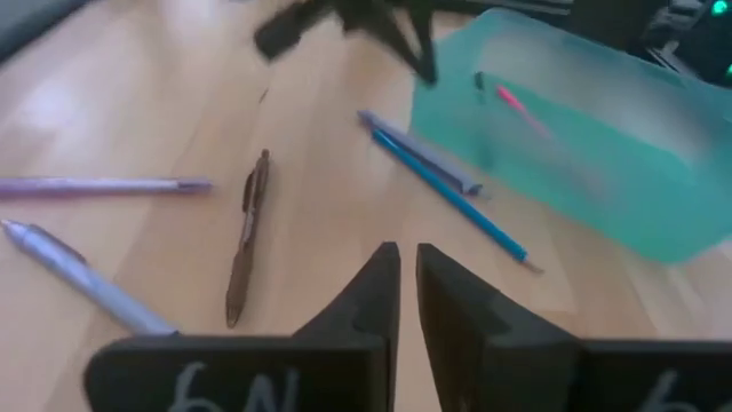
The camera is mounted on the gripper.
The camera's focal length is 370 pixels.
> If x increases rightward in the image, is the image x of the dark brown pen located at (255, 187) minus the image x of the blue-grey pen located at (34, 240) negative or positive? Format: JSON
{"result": "positive"}
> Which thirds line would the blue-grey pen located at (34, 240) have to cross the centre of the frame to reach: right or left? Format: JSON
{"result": "right"}
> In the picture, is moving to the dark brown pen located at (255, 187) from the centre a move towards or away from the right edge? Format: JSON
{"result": "away from"}
